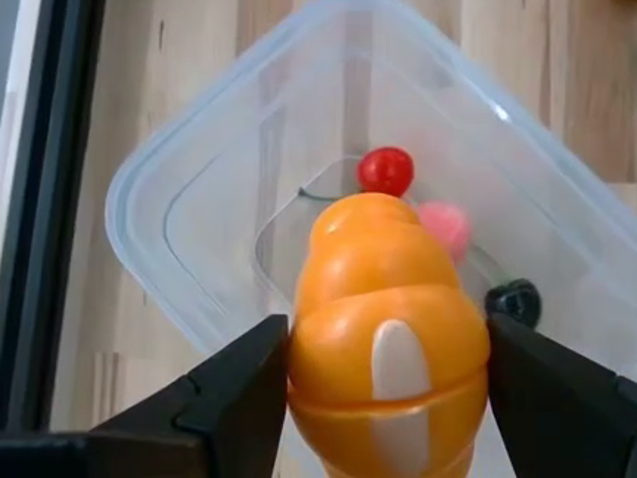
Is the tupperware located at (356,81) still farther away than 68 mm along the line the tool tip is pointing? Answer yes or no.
yes
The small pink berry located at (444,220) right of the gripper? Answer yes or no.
yes
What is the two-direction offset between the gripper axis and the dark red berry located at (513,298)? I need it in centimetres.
right 6.1 cm; down 3.4 cm
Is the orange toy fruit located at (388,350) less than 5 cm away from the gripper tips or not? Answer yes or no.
yes
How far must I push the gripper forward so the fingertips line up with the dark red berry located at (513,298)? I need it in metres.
0.095 m
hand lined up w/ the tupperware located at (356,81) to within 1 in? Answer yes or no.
no
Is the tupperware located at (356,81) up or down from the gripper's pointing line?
up
